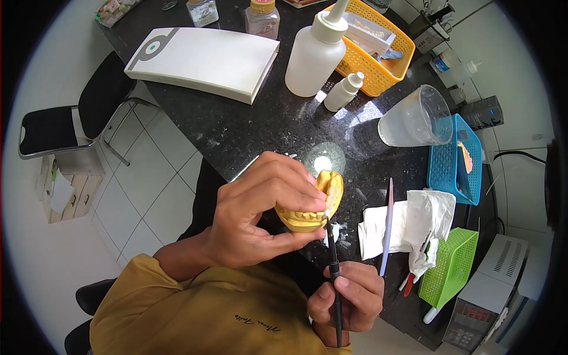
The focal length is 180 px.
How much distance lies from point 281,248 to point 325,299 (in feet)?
0.207

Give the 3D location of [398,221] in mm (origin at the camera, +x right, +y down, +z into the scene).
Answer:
(172, 54, 224)

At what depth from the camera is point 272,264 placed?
0.404 m

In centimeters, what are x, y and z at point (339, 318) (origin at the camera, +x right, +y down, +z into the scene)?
(5.8, 13.3, 13.9)

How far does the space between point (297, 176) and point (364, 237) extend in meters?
0.140

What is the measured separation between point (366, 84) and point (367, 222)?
7.18 inches

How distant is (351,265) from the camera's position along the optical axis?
0.509 ft

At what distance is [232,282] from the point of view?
0.331m

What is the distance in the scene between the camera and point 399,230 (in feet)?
0.731

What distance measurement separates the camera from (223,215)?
129mm

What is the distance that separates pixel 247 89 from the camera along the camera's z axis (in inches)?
6.80

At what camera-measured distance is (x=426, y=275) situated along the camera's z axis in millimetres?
224

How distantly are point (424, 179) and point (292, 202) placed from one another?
252mm

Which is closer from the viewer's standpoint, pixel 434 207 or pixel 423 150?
pixel 434 207

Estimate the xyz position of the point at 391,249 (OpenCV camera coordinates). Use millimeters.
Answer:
(164, 96, 222)

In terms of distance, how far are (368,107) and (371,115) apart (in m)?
0.013

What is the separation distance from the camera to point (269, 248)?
6.07 inches

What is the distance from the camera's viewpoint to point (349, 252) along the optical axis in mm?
217

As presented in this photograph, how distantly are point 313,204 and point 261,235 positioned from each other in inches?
2.16
